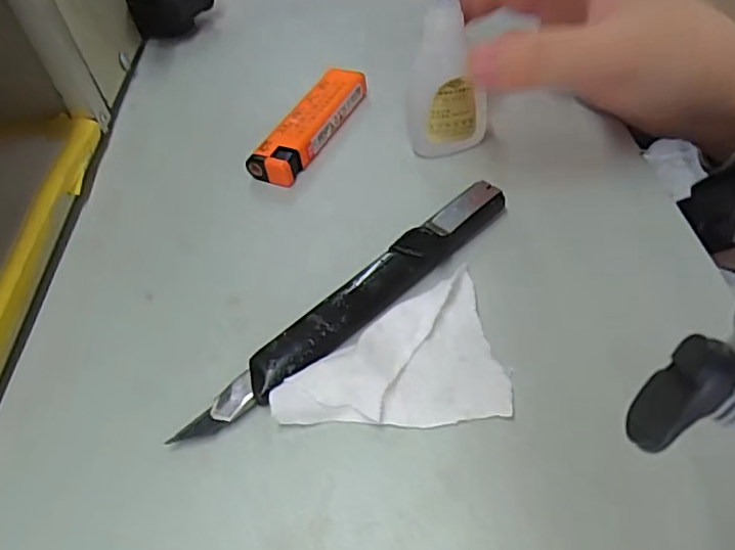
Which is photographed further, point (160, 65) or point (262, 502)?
point (160, 65)

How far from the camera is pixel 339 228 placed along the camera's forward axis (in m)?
0.247

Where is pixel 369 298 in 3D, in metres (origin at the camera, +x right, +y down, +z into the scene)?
(0.001, 0.008, 0.209)

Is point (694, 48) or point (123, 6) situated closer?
point (694, 48)

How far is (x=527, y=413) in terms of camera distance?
18.0 centimetres

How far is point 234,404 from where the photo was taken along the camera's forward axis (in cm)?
18.9

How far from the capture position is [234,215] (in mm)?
261

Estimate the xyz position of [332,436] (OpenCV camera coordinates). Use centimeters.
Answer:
(-1.1, 5.0, 18.4)

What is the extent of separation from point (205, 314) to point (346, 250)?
60 mm

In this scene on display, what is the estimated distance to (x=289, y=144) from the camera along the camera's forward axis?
269 mm

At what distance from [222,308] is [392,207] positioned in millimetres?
83

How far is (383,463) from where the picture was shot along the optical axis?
176mm

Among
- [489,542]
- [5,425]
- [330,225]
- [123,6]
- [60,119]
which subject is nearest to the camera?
[489,542]

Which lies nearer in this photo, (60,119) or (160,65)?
(60,119)

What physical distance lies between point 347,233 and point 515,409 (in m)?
0.102

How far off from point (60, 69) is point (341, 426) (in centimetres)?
22.2

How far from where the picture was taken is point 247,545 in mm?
165

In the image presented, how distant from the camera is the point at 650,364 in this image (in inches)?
7.19

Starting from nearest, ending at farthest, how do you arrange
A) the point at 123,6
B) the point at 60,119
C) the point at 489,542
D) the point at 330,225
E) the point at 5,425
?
the point at 489,542 → the point at 5,425 → the point at 330,225 → the point at 60,119 → the point at 123,6

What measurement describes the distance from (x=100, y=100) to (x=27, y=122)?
3.7 centimetres

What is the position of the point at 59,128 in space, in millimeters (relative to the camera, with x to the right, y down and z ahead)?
(-151, -72, 290)

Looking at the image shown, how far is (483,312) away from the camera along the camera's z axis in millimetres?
206

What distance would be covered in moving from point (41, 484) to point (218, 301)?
0.273 feet
